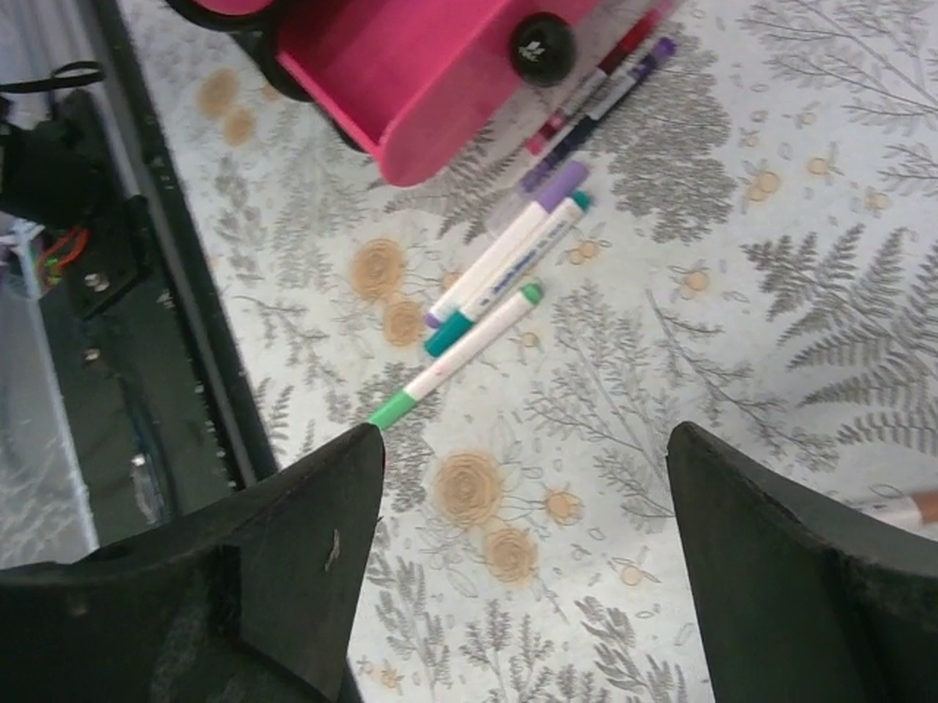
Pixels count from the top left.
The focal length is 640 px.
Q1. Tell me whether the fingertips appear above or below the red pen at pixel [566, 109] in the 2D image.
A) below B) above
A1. A

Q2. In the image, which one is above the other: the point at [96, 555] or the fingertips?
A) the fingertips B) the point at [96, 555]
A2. A

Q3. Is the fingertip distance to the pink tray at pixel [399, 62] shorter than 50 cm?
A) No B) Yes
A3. B

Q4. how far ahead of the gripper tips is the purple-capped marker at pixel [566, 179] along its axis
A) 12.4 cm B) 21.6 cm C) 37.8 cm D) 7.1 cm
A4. B

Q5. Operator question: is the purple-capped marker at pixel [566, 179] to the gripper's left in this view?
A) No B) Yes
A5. A

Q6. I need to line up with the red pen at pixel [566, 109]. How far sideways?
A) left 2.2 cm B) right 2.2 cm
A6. B

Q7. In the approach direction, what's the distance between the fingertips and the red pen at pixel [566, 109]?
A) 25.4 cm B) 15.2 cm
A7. A

